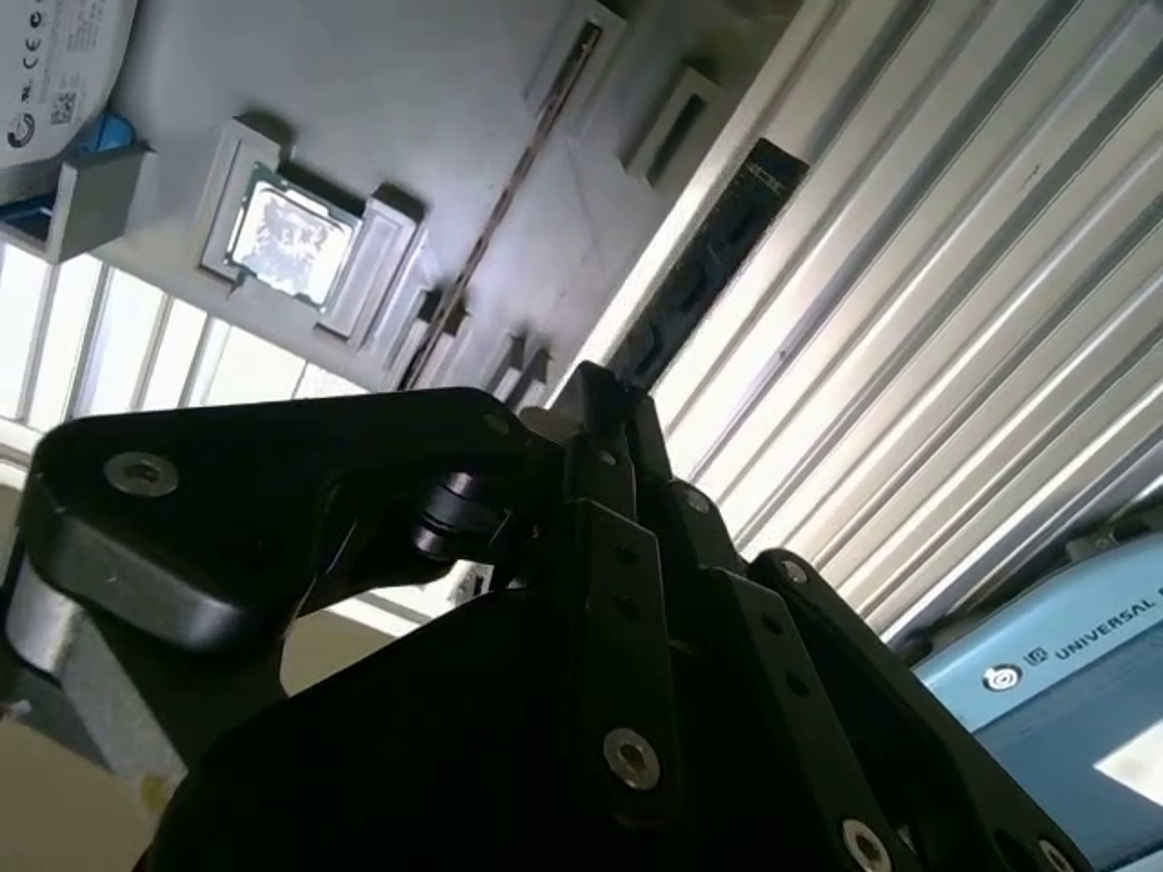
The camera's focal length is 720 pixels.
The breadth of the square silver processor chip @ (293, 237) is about 4 cm.
